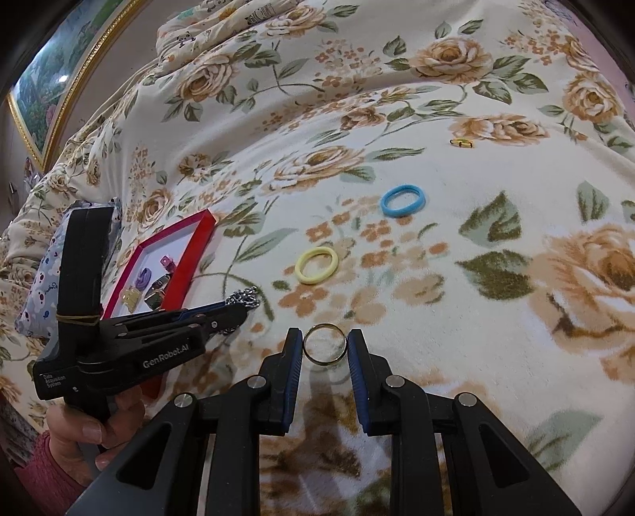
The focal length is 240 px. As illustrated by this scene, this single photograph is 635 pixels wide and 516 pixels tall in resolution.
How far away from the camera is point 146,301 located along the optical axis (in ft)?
0.88

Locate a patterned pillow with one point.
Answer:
(44, 278)

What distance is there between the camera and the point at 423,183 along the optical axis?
21.2 cm

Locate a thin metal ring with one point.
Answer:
(324, 343)

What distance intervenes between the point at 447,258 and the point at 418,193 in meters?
0.08

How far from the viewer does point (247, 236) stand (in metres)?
0.29

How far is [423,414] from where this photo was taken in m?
0.06

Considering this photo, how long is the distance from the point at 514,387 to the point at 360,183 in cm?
23.6

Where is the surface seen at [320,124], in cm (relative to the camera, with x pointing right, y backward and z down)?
(-0.4, -41.8, -29.1)

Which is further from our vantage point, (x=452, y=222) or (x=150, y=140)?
(x=150, y=140)

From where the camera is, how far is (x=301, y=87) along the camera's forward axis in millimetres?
427

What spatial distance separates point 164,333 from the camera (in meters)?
0.12

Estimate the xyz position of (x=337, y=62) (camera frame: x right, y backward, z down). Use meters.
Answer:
(0.033, -0.389, -0.462)

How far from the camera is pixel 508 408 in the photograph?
0.252ft

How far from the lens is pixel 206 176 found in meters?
0.54

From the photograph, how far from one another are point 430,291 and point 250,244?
0.682 ft

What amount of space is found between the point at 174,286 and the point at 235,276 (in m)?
0.09

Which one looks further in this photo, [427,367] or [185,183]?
[185,183]

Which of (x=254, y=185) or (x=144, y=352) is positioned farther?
(x=254, y=185)
